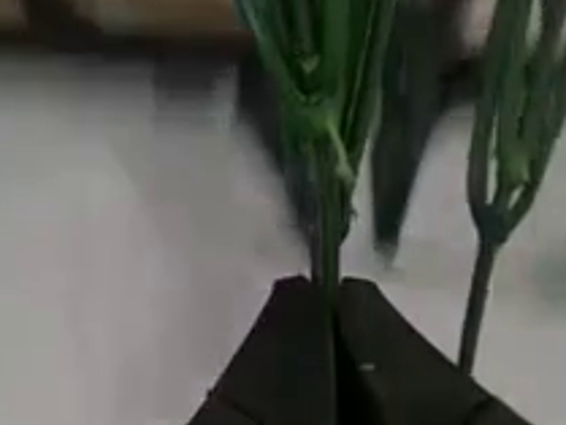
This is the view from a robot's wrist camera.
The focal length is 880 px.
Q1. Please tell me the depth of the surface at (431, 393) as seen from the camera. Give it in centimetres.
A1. Approx. 7.6 centimetres

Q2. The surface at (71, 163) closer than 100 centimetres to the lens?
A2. Yep

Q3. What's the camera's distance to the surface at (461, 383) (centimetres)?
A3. Approx. 7.8 centimetres

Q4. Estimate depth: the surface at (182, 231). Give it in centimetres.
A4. Approx. 53.5 centimetres

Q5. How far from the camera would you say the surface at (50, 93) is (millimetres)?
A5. Approx. 597 millimetres

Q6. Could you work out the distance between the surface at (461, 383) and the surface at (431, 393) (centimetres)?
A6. Approx. 0.4 centimetres

